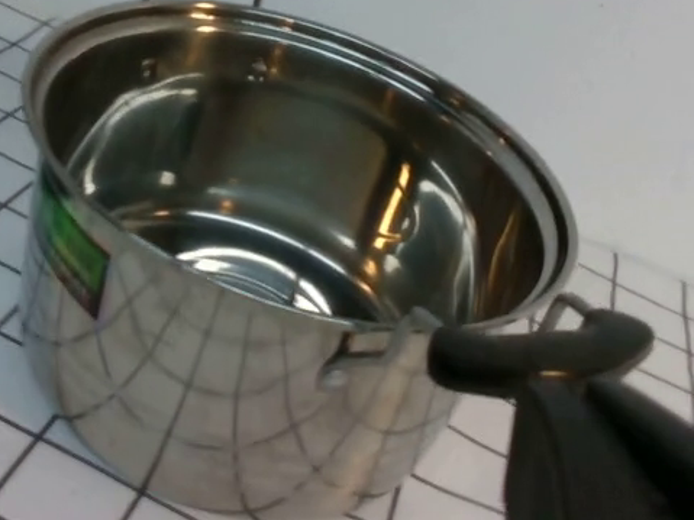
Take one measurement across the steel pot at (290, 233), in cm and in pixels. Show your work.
Actual size ≈ 24.7 cm
Opposite edges: (126, 479), (431, 74)
Size in the image = √((431 − 126)² + (479 − 74)²) = 507 px
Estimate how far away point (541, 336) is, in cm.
25.5
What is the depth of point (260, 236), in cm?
50.9
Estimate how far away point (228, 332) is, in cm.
29.7
